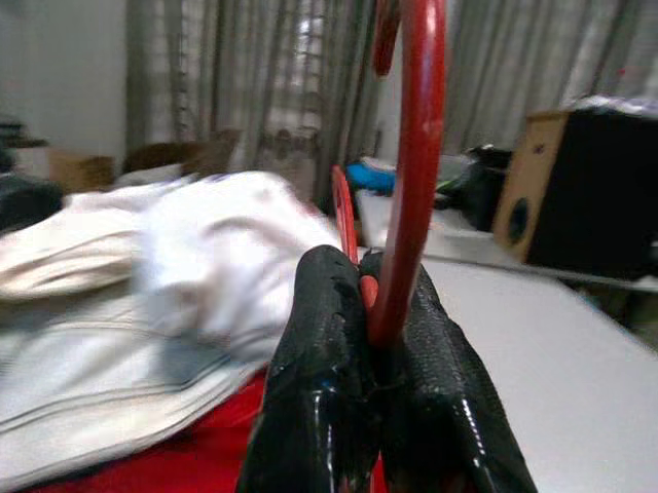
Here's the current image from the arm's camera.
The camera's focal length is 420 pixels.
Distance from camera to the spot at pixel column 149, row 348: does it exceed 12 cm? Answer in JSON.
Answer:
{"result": true}
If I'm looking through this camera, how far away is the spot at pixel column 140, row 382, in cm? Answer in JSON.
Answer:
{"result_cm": 24.6}
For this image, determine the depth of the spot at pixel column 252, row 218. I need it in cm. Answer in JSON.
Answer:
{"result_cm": 25.2}
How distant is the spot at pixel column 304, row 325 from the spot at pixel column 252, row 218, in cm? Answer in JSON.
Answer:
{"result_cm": 19.4}
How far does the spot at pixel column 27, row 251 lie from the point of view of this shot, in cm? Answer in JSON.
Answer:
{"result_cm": 31.6}
